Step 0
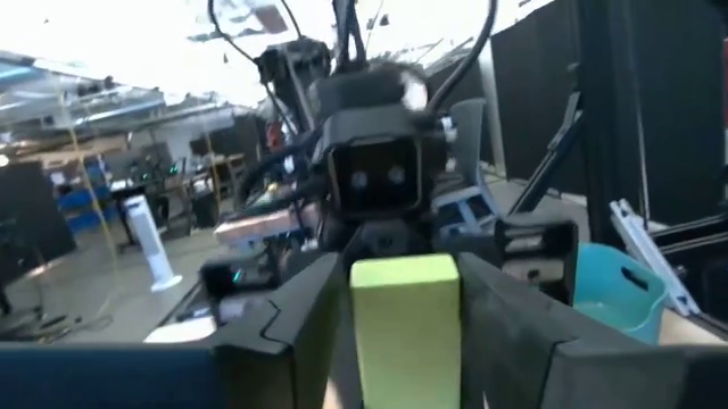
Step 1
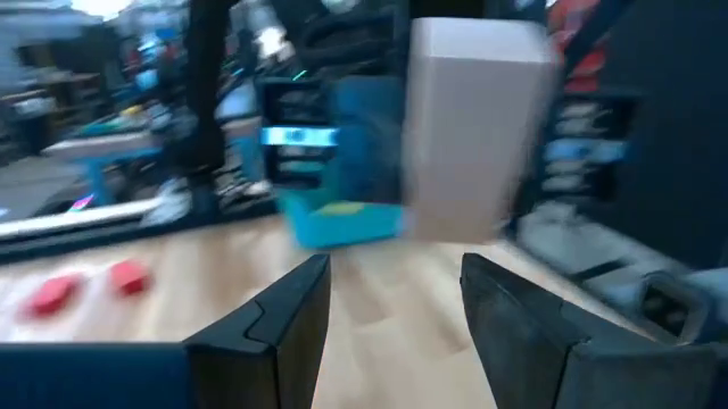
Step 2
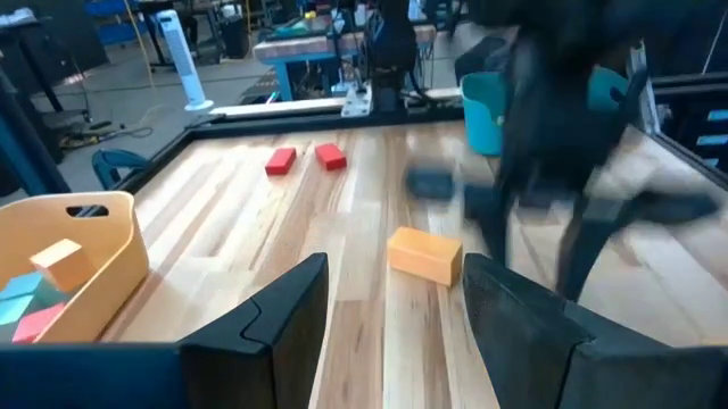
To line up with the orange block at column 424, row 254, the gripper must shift right.
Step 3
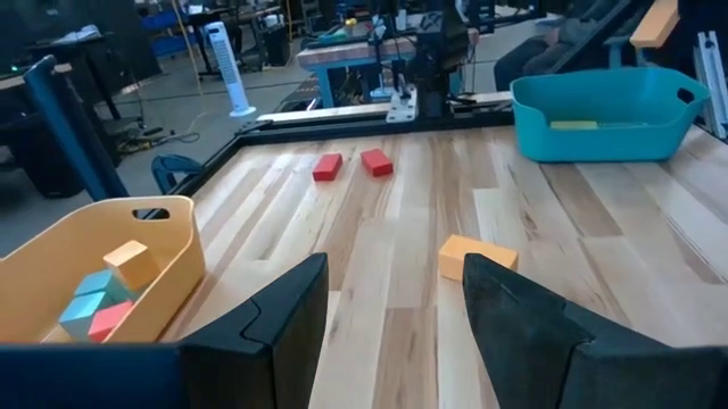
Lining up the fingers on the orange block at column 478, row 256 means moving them 21 mm right and 7 mm up.
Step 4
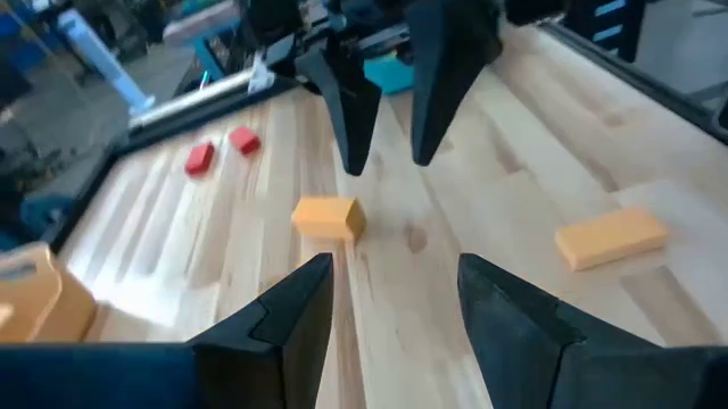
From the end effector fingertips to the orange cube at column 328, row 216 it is 226 mm.
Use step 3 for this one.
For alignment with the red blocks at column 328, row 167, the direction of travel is left.
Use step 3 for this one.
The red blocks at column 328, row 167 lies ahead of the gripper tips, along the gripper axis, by 427 mm.
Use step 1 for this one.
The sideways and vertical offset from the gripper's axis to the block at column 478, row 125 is 18 mm right and 43 mm up.
